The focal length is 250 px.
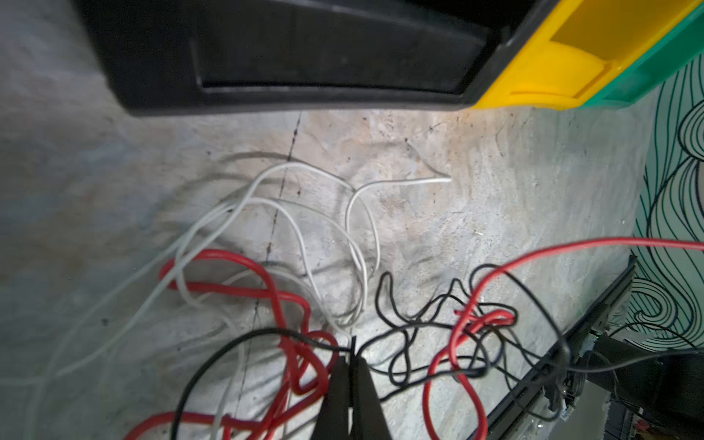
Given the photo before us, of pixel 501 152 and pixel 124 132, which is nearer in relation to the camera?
pixel 124 132

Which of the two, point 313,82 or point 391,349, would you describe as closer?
point 313,82

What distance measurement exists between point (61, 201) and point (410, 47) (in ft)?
0.35

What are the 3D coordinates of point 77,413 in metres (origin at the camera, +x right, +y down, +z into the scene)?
(-0.082, 0.053, 0.075)

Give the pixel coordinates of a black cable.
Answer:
(267, 330)

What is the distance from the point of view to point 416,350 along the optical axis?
16.0cm

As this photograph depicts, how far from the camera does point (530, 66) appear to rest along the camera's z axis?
0.11m

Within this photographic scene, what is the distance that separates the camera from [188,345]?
0.292ft

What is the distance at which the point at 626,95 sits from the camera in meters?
0.20

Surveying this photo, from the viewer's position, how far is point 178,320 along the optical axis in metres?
0.09

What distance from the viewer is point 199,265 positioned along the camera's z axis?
0.09 metres

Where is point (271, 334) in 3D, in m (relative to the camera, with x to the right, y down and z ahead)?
(-0.032, 0.043, 0.105)

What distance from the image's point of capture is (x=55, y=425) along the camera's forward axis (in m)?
0.07

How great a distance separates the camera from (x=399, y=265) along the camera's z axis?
141 millimetres

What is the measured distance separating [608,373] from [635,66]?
0.34 metres

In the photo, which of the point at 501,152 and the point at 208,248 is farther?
the point at 501,152

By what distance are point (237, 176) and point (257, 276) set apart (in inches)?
1.45

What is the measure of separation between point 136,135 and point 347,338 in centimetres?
11.5
